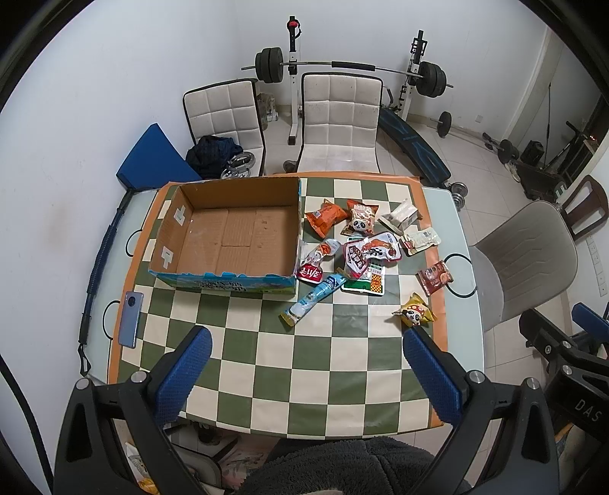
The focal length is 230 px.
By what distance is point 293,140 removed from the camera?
195.4cm

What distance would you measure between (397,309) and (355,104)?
1052mm

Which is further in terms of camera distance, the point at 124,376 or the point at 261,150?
the point at 261,150

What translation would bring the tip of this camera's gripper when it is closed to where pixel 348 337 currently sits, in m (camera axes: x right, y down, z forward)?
(0.096, 0.145, 0.374)

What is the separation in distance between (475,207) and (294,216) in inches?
69.86

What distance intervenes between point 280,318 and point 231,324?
11.9 cm

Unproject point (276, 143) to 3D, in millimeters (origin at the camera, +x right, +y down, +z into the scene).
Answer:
(-269, -1061, 1973)

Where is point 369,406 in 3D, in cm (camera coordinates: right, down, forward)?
(14.1, 32.9, 43.3)

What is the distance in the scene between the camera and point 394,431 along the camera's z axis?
1.310 feet

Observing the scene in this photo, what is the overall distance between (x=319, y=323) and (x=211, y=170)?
3.447ft

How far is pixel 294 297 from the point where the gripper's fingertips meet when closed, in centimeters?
42.5

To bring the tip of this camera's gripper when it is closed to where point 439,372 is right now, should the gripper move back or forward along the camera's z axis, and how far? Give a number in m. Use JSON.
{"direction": "back", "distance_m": 0.053}

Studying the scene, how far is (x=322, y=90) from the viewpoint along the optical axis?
0.969 m

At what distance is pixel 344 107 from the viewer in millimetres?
1041

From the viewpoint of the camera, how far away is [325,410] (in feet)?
1.425

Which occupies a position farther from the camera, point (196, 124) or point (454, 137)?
point (454, 137)

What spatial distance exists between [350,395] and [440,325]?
10.91 inches

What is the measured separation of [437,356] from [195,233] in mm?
674

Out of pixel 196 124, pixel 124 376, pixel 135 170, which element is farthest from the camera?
pixel 196 124

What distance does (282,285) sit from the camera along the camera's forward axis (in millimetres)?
489

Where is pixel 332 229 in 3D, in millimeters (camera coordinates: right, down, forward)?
(71, -77, 626)

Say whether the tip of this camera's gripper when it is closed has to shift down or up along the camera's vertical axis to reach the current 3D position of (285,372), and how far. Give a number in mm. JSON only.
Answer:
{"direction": "down", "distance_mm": 218}

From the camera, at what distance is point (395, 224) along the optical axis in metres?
0.611

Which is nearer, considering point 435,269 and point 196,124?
point 435,269

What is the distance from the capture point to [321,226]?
0.602 meters

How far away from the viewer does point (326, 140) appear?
1.224m

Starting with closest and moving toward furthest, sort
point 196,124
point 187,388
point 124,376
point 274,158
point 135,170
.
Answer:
1. point 187,388
2. point 124,376
3. point 135,170
4. point 196,124
5. point 274,158
